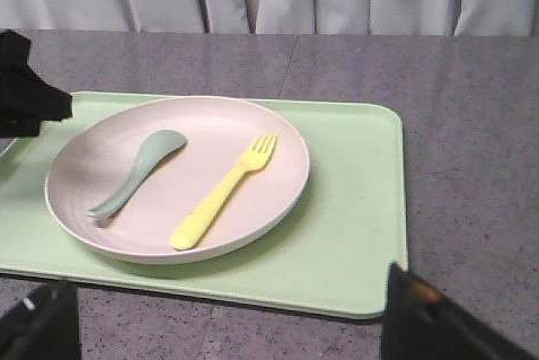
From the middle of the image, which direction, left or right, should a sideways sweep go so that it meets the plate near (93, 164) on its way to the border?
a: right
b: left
b
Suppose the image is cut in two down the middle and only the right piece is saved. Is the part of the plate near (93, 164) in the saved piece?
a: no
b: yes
a
